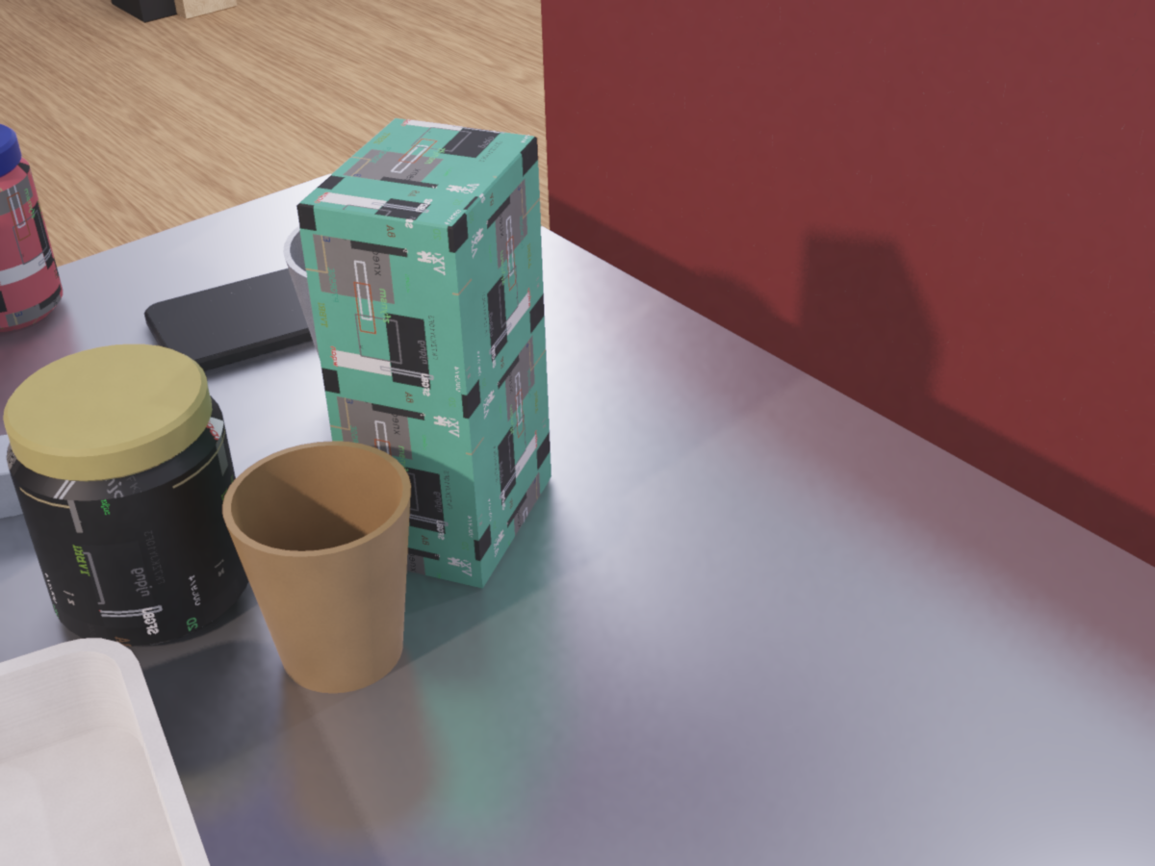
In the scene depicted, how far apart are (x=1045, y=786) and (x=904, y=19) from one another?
0.43 metres

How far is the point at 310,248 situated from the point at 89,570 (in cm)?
15.2

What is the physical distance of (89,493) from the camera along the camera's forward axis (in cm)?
53.0

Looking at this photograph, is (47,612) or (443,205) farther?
(47,612)

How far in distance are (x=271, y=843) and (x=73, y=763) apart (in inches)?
3.44

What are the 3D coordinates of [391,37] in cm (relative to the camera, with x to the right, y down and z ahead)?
(-38.5, -82.0, 293.2)

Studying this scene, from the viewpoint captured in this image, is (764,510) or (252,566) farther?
(764,510)

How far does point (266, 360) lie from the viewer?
0.76 metres

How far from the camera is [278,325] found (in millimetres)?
770

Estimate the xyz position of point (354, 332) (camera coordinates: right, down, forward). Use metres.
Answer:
(-0.086, -0.039, 0.548)

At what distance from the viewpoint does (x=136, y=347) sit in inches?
22.80

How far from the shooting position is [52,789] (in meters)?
0.52

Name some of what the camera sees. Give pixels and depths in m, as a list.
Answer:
- box [438, 329]: 0.533 m

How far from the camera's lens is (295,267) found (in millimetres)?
660

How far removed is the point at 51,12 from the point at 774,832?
10.074 ft

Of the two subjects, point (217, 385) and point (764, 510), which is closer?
point (764, 510)

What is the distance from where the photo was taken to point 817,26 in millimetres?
814

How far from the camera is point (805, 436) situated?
0.69m
